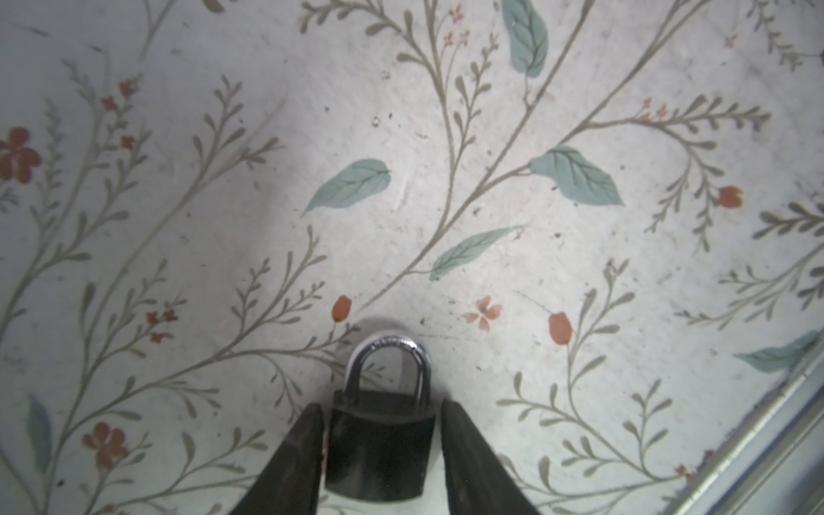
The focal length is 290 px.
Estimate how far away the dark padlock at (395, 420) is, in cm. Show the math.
Real size ≈ 3.1 cm
Edge pixels: (332, 410), (434, 426)
Size in the image = √((434 − 332)² + (426 − 410)²) = 103 px
Distance from the camera = focal length × real size ÷ size in the image = 290 × 3.1 ÷ 103 = 8.7 cm
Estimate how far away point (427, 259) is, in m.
0.089
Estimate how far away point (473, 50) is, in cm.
7.9
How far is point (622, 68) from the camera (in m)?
0.081
